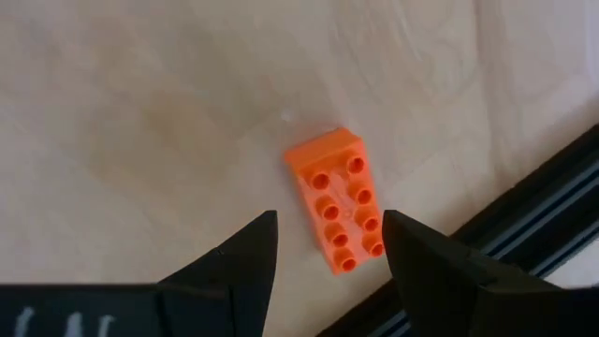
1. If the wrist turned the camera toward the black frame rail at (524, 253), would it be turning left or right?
right
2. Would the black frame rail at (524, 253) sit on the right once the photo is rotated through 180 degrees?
no
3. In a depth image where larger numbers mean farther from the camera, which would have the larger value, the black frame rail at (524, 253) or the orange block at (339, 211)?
the black frame rail
